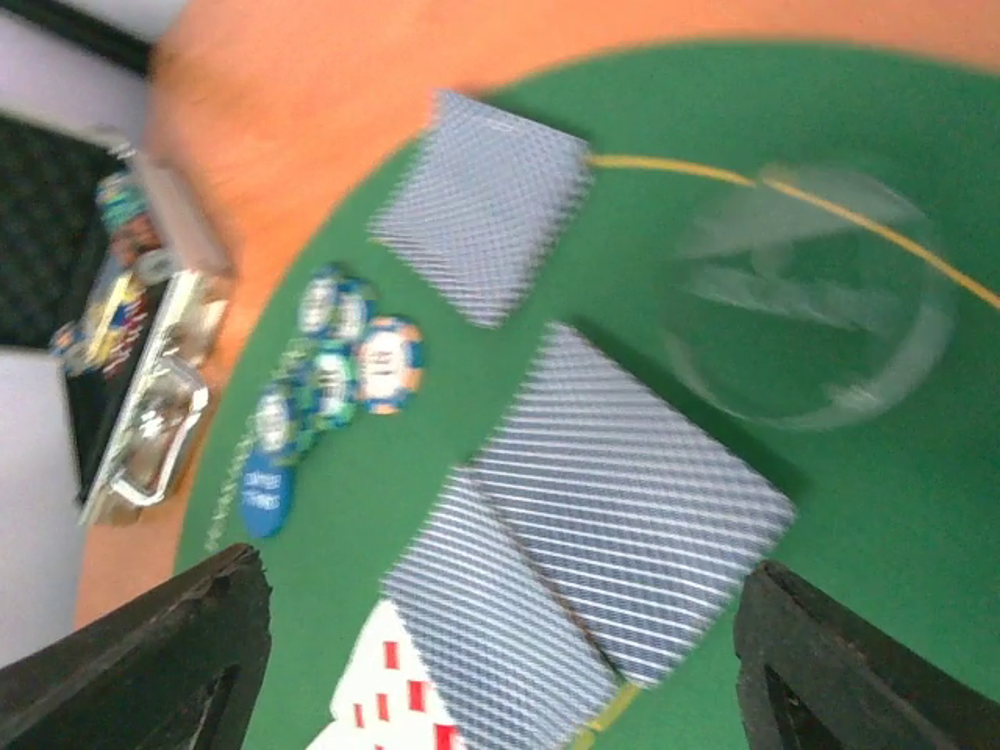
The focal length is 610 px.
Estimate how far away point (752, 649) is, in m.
0.090
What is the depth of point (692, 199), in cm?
16.9
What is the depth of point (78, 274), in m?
0.505
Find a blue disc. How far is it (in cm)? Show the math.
Location: (266, 483)
Edge pixels: (266, 453), (266, 536)
Apparent size = 536 - 453 = 83 px
Actual size ≈ 4.0 cm
Depth = focal length * actual size / apparent size = 610 * 4.0 / 83 = 29.4 cm
